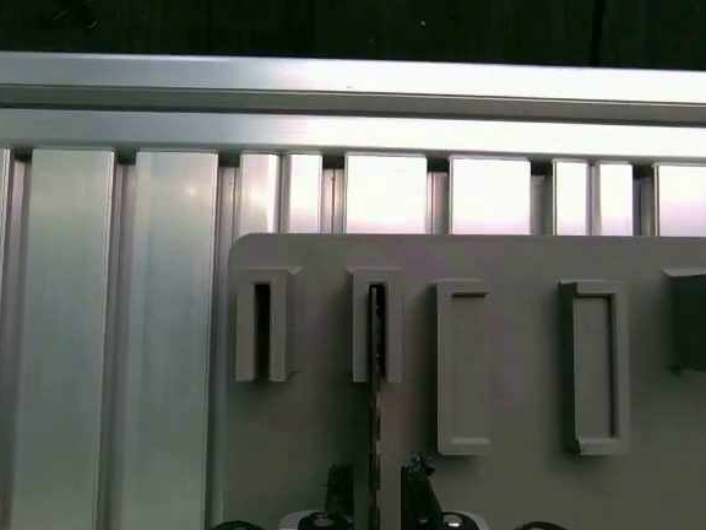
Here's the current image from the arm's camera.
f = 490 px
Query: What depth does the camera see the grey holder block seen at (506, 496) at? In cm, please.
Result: 17.0 cm
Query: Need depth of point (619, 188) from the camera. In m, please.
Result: 0.188 m
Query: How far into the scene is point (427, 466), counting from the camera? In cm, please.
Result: 15.5 cm
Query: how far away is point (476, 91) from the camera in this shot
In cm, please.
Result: 18.8 cm
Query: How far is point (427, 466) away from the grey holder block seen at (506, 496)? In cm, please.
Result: 3.8 cm
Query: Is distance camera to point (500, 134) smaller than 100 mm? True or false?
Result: false
